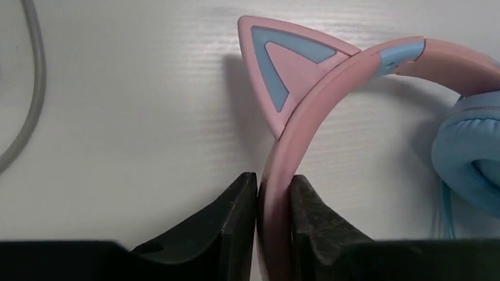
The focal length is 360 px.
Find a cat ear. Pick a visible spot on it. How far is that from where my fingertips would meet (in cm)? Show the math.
Where the fingertips would meet: pixel (272, 180), depth: about 14.9 cm
Cat ear: pixel (288, 56), depth: about 14.5 cm
Ahead = object depth - fingertip depth = 14.5 - 14.9 = -0.4 cm
Right of the fingertips: about 0.7 cm
Down from the fingertips: about -5.0 cm
Straight-line distance = sqrt(ahead^2 + right^2 + down^2) = sqrt((-0.4)^2 + 0.7^2 + (-5.0)^2) = 5.1 cm
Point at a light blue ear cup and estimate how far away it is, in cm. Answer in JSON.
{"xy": [490, 154], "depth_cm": 15.5}
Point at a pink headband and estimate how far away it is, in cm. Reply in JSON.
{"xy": [303, 70], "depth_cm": 14.5}
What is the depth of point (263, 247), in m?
0.130
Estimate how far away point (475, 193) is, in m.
0.179
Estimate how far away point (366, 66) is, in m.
0.150
